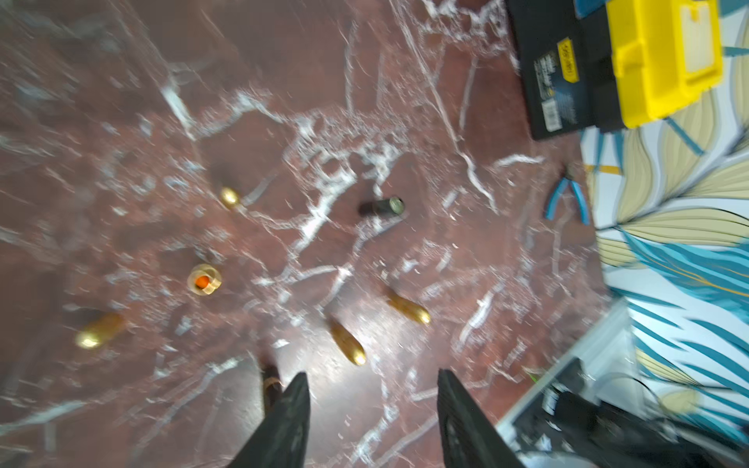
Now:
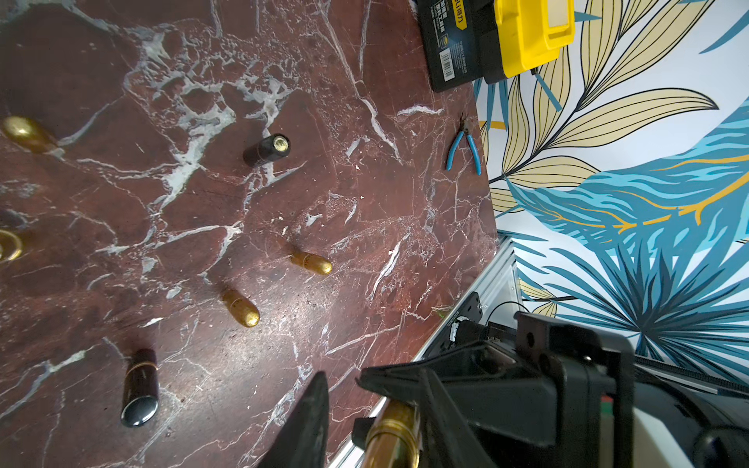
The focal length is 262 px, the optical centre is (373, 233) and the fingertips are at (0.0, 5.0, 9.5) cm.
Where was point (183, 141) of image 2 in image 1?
[317, 199]
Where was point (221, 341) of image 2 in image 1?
[326, 370]
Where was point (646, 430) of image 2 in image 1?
out of view
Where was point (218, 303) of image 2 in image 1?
[328, 335]
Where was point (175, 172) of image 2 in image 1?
[309, 223]
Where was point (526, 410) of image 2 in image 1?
out of view
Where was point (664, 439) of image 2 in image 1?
out of view
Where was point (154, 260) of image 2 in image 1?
[288, 294]
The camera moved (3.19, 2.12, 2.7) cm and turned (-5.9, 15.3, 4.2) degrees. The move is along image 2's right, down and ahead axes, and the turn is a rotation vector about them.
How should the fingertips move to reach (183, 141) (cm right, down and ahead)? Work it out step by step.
Match in image 1: (317, 199)
Lens distortion: small
With the camera's turn undone = (317, 199) rotated by (5.9, -15.3, -4.2) degrees = (232, 173)
Parallax in x = 232 - 183 = 49 px
Pixels from centre = 232 - 373 = -141 px
Depth = (focal length × move right - pixels from centre × move ahead) / parallax = (262 × 3.19 - (-141) × 2.7) / 49 = (835.78 - (-380.7)) / 49 = 1216.48 / 49 = 24.8 cm
Right of the camera ≈ -18.0 cm
Down from the camera ≈ -8.1 cm
From the fingertips = (right, down, depth) - fingertips = (-18.0, -8.1, 24.8) - (0.0, 5.0, 9.5) = (-18.0, -13.1, 15.3) cm
Between the fingers? no
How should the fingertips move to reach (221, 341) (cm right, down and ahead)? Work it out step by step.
Match in image 1: (326, 370)
Lens distortion: small
With the camera's turn undone = (326, 370) rotated by (5.9, -15.3, -4.2) degrees = (263, 352)
Parallax in x = 263 - 221 = 42 px
Pixels from centre = 263 - 373 = -110 px
Depth = (focal length × move right - pixels from centre × move ahead) / parallax = (262 × 3.19 - (-110) × 2.7) / 42 = (835.78 - (-297)) / 42 = 1132.78 / 42 = 27.0 cm
Right of the camera ≈ -15.8 cm
Down from the camera ≈ 10.5 cm
From the fingertips = (right, down, depth) - fingertips = (-15.8, 10.5, 27.0) - (0.0, 5.0, 9.5) = (-15.8, 5.5, 17.5) cm
Between the fingers? no
